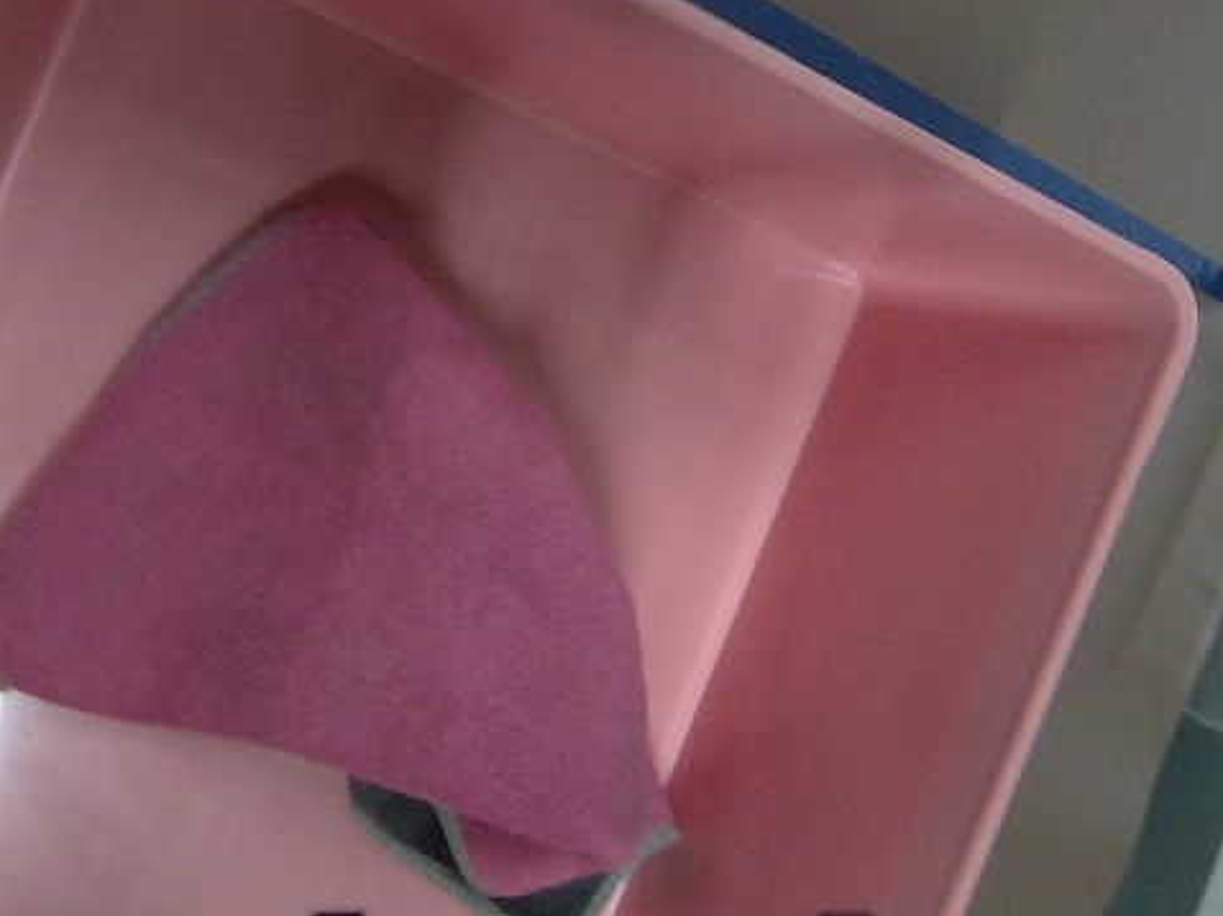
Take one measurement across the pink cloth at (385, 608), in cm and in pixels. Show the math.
Real size: about 18.9 cm
Endpoints: (103, 391), (664, 824)
Apparent size = sqrt((664 - 103)^2 + (824 - 391)^2) = 709 px
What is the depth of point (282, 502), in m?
0.279
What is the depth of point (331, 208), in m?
0.284
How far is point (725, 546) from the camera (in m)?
0.333
